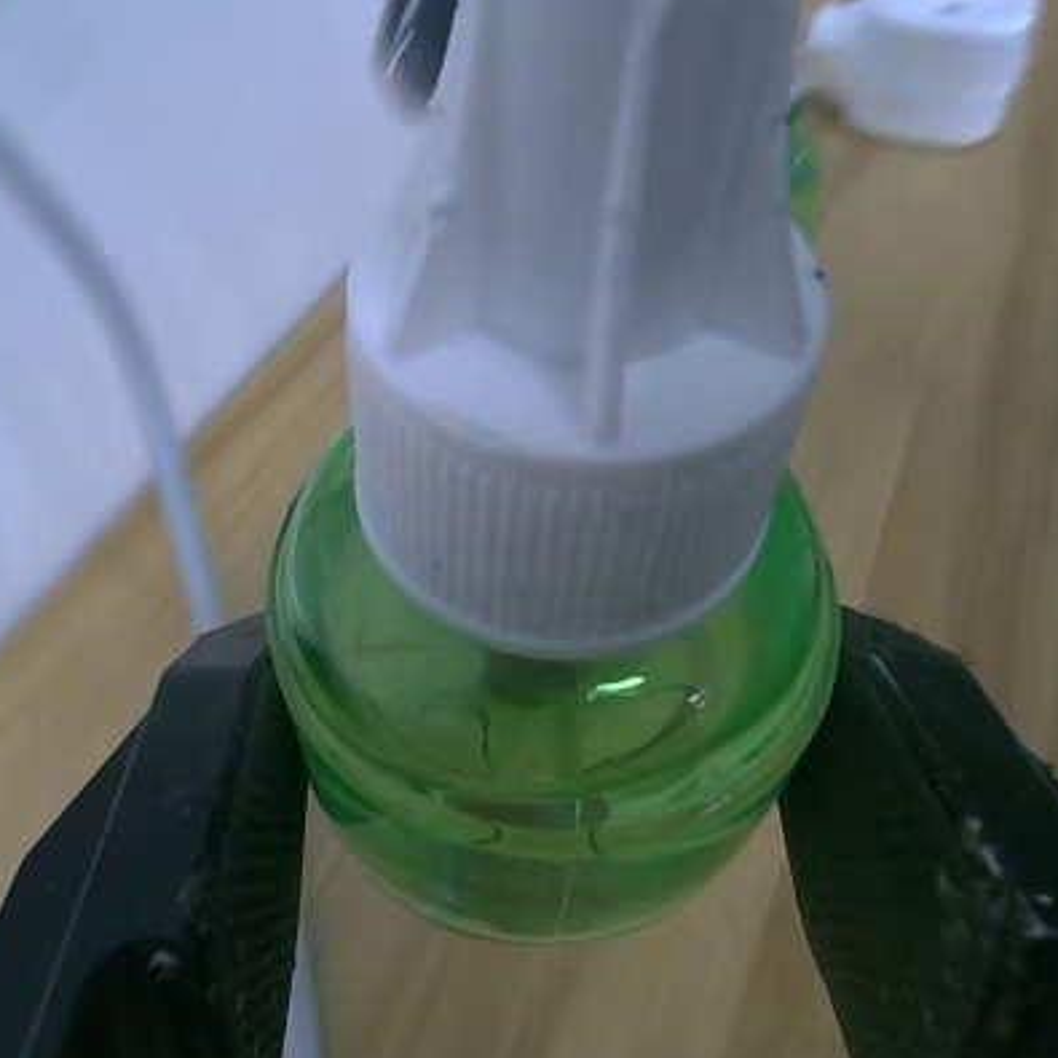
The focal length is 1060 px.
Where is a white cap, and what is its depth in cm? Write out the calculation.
Position in the image: (612, 480)
Edge pixels: (349, 283), (818, 283)
Span in pixels = 818 − 349 = 469 px
Real span ≈ 2.6 cm
Distance = focal length × real span ÷ span in pixels = 1060 × 2.6 ÷ 469 = 5.9 cm
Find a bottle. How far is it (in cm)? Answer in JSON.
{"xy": [558, 614], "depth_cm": 6.0}
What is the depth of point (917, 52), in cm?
38.2
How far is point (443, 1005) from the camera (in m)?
0.194
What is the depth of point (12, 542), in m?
0.246
